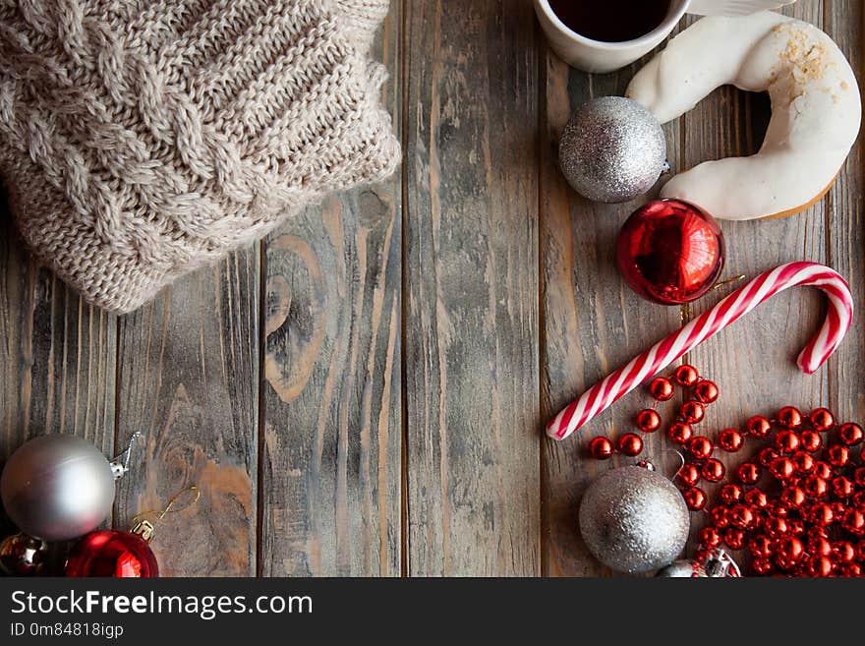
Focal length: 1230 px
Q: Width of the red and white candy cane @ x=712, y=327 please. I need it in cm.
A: 6.1
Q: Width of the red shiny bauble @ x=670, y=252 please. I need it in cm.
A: 5.6
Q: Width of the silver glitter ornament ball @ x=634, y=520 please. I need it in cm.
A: 5.7
